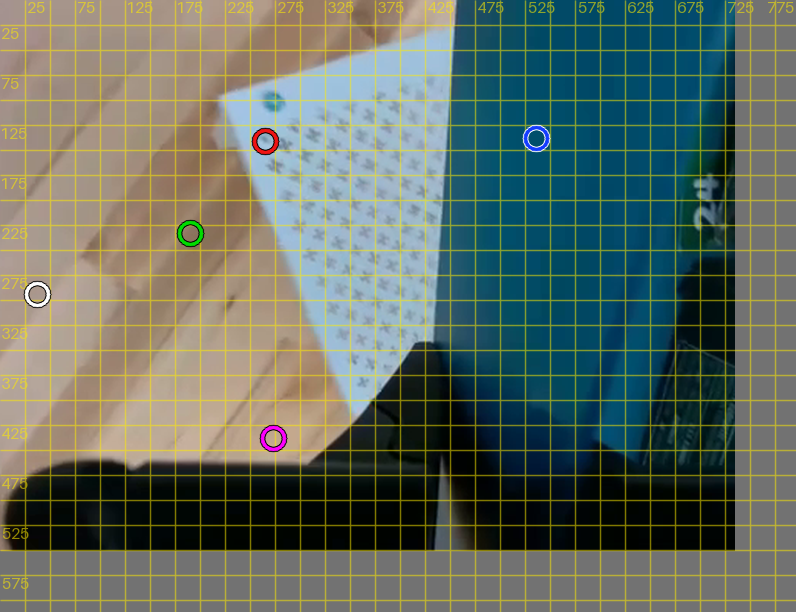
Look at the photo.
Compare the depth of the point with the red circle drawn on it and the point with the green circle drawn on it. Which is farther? The point with the green circle drawn on it is farther.
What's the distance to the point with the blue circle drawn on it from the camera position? The camera is 6.1 cm from the point with the blue circle drawn on it.
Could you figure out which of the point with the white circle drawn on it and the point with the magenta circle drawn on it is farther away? Probably the point with the magenta circle drawn on it.
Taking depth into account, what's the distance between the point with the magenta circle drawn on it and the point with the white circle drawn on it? Looks like 20.3 cm.
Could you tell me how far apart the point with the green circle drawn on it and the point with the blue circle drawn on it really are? Roughly 34.6 cm.
